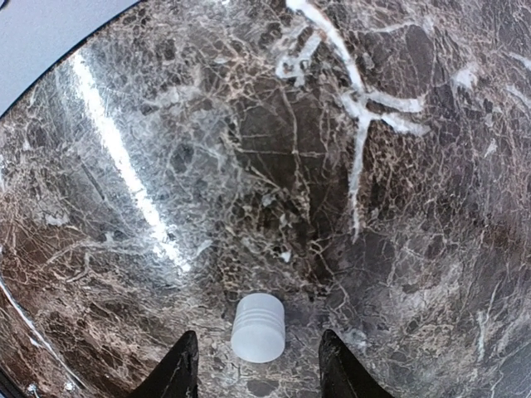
What is the up/down distance the TCP must travel in the tool frame to align with the white cap at (x=259, y=329)? 8 mm up
depth of the white cap at (x=259, y=329) approximately 91 mm
